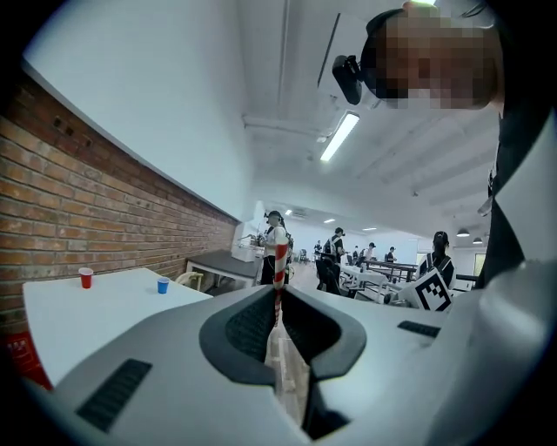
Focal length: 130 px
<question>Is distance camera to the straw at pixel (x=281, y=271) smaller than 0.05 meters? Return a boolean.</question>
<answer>False</answer>
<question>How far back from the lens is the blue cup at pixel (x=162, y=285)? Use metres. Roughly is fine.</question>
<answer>0.5</answer>
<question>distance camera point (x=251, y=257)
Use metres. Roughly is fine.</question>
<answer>2.1</answer>
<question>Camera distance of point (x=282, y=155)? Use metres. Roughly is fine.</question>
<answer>3.1</answer>
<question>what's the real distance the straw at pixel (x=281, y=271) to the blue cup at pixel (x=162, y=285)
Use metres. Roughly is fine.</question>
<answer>0.8</answer>
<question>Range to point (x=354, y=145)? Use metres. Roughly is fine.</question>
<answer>2.4</answer>
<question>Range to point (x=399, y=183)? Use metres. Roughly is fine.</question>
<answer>3.4</answer>
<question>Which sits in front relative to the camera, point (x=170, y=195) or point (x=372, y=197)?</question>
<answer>point (x=170, y=195)</answer>
